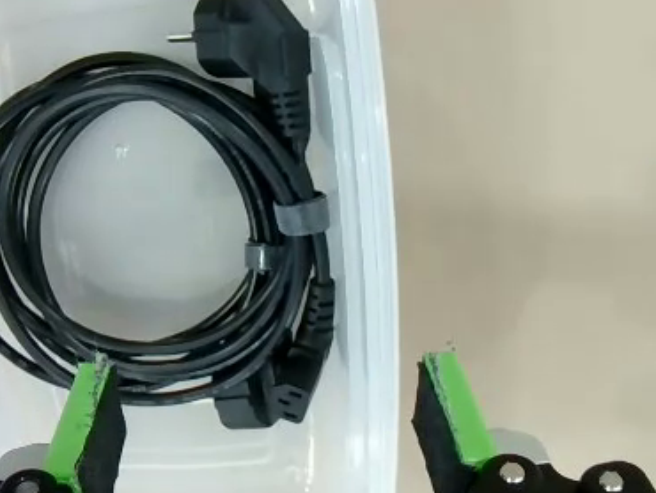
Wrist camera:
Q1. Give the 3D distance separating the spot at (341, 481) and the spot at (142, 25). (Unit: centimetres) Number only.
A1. 27.0

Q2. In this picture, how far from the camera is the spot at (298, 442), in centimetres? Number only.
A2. 34.6

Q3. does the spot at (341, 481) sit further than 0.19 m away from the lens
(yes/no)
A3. Yes.

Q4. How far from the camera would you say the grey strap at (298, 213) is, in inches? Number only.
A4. 9.8

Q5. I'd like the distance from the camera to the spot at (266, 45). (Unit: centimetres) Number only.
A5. 23.2

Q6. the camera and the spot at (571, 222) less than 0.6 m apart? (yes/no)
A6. Yes.

